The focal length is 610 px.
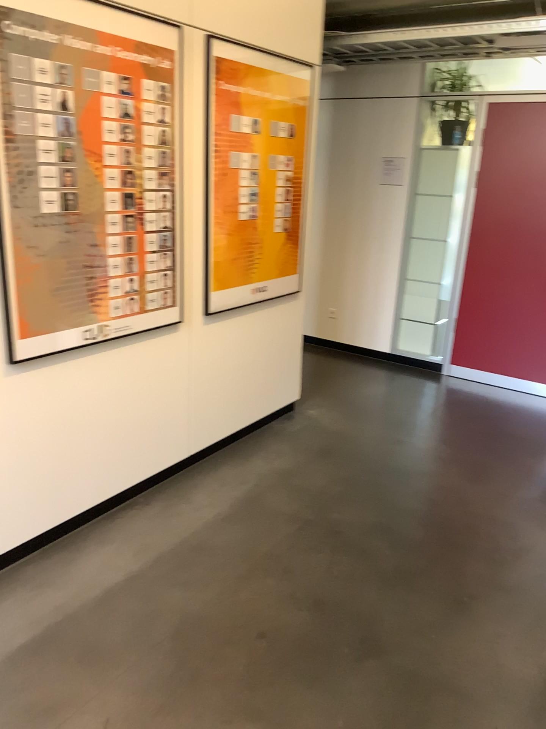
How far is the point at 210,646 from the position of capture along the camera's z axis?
209 cm

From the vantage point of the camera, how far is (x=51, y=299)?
2.34m

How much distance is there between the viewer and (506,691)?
6.43 feet

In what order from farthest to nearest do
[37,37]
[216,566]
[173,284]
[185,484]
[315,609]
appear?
1. [185,484]
2. [173,284]
3. [216,566]
4. [315,609]
5. [37,37]

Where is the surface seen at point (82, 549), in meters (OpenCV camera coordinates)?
(-0.80, 0.82, 2.56)

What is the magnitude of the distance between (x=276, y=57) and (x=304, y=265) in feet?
6.47

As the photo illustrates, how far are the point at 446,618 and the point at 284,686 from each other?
698 millimetres

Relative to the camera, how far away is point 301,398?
437cm

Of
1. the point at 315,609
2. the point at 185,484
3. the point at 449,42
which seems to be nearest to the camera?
the point at 315,609

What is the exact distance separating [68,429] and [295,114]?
2178mm

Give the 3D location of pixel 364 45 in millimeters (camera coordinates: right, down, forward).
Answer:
(555, -1871, 3650)

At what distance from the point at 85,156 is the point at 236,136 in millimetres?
989

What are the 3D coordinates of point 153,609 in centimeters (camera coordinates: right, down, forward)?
(-44, 93, 224)

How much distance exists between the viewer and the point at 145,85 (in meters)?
2.50

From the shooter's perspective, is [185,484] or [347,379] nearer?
[185,484]

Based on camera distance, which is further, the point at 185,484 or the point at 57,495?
the point at 185,484

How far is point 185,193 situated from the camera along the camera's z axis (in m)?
2.82

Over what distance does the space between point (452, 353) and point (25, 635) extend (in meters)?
3.80

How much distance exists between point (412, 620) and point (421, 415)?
6.75 ft

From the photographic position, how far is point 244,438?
145 inches

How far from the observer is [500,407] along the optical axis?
4371mm

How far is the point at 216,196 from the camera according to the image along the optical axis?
306 centimetres
